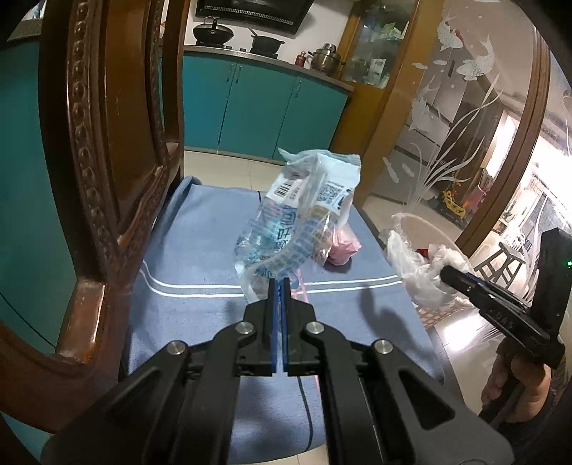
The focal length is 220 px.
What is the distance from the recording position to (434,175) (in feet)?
2.47

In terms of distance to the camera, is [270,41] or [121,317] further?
[270,41]

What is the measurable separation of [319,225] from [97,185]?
146mm

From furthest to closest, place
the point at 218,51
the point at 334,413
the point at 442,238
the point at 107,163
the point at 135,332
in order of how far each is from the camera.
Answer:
the point at 218,51, the point at 442,238, the point at 135,332, the point at 107,163, the point at 334,413

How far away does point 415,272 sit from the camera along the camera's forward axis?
31.4cm

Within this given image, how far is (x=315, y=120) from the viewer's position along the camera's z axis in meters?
1.49

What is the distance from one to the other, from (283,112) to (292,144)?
0.888 feet

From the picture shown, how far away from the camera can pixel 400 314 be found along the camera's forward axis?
288 mm

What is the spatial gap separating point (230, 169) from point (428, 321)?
4.592 feet

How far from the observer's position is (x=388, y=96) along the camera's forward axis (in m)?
1.01

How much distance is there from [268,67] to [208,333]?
1.54 metres

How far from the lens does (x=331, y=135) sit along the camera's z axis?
1.59m

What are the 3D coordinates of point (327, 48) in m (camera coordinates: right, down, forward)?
(0.438, -1.592, 1.397)

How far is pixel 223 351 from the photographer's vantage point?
6.3 centimetres

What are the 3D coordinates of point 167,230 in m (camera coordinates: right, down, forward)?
(-0.161, 0.001, 0.293)

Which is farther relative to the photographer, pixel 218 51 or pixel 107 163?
pixel 218 51

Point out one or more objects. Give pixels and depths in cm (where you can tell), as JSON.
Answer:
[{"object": "clear printed wrapper", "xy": [304, 214]}, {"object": "blue cloth", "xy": [200, 250], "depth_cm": 29.2}]

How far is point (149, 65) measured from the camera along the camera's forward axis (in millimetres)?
149
